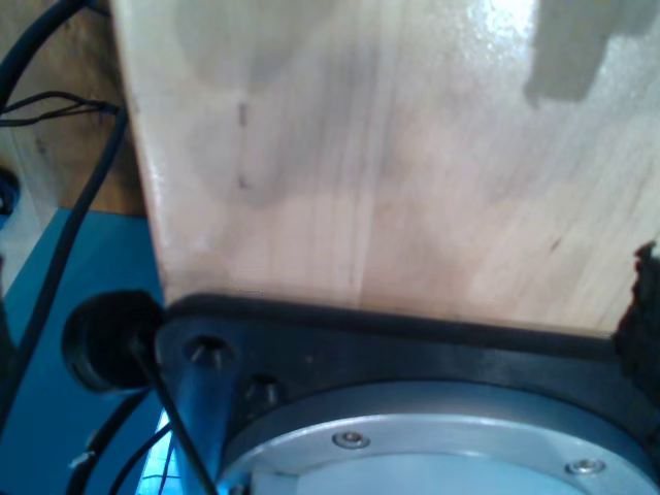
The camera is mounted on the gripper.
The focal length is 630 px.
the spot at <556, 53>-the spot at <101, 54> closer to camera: The spot at <556, 53>
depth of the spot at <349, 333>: 13.4 cm
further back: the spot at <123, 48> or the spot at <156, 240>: The spot at <156, 240>
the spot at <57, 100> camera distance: 113.8 cm
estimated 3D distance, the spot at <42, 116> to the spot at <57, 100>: 4.4 cm
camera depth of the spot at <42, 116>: 115.5 cm
